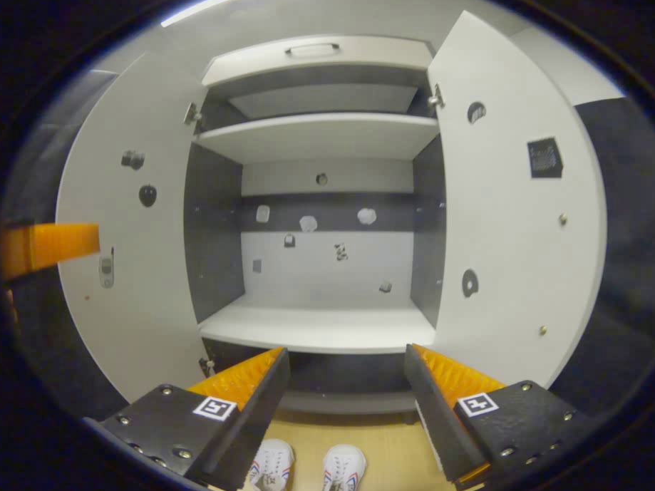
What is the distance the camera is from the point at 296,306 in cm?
57.8

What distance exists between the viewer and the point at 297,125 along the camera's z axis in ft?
1.112

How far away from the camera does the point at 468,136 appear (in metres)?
0.209

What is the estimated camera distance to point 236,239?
0.609 m

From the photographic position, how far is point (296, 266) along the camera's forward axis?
0.638m

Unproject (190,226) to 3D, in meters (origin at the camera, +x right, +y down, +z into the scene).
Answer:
(-0.269, -0.043, 0.392)

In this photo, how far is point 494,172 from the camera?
173mm

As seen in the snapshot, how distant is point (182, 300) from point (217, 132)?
35.9cm

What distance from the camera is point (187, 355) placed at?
33.1 cm

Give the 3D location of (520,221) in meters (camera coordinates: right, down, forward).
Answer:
(0.162, -0.026, 0.142)

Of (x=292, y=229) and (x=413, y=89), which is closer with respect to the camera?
(x=413, y=89)

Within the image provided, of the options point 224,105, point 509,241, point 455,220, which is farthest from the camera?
point 224,105

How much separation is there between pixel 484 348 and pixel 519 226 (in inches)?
6.01

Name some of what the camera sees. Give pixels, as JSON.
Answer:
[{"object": "wooden floor", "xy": [388, 456]}]

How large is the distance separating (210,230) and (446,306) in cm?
49.8

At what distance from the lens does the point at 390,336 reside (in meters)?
0.404

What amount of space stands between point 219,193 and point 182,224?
170 millimetres
